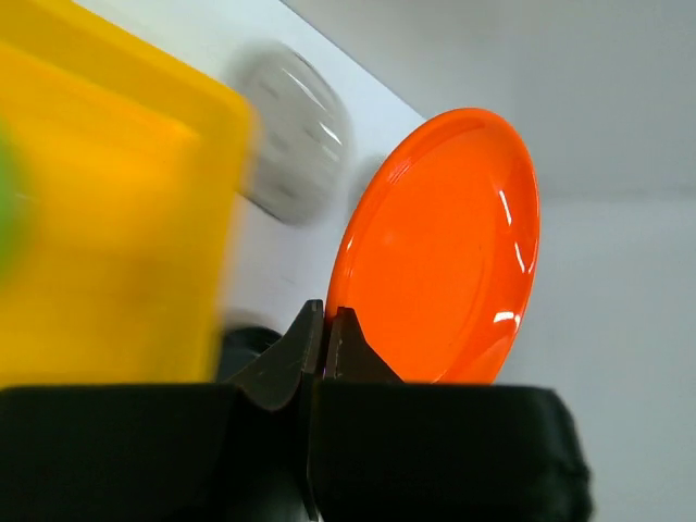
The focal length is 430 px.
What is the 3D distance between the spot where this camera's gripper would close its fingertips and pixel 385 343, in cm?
4.4

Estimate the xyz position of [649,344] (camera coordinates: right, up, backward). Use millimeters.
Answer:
(471, -124, -660)

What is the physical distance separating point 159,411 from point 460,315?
8.00 inches

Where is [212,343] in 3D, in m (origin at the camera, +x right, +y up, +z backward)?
(-0.090, -0.052, -0.283)

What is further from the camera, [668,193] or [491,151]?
[668,193]

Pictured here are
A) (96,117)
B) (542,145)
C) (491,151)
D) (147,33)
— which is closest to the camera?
(491,151)

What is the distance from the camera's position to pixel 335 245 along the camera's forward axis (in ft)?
1.476

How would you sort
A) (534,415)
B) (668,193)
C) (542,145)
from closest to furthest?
(534,415) → (542,145) → (668,193)

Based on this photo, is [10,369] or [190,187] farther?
[190,187]

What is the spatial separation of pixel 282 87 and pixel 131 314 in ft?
0.758

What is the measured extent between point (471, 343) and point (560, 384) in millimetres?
609

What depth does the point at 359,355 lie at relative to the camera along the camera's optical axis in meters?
0.096

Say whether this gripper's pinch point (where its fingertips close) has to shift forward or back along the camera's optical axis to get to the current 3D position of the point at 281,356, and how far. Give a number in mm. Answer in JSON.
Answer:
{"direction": "back", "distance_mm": 54}

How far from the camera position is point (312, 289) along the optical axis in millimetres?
428

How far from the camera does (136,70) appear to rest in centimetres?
25.2

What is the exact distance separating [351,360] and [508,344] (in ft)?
0.560

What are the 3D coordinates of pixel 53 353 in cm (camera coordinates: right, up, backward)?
(-18.4, -5.6, -26.5)

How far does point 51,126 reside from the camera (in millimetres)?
257

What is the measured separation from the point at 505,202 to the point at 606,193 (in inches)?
24.15

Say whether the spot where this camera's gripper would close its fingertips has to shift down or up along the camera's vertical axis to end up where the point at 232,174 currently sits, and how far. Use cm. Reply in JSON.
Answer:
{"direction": "up", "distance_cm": 7.7}

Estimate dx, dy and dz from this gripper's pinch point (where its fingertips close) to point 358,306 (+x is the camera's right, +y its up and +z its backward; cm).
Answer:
(1.0, 0.1, -1.5)

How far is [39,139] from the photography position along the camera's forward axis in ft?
0.831

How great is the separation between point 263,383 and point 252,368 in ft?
0.034

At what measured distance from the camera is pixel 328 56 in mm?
426

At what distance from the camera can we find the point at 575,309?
0.740 meters

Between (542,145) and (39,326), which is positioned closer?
(39,326)

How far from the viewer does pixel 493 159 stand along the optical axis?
193 mm
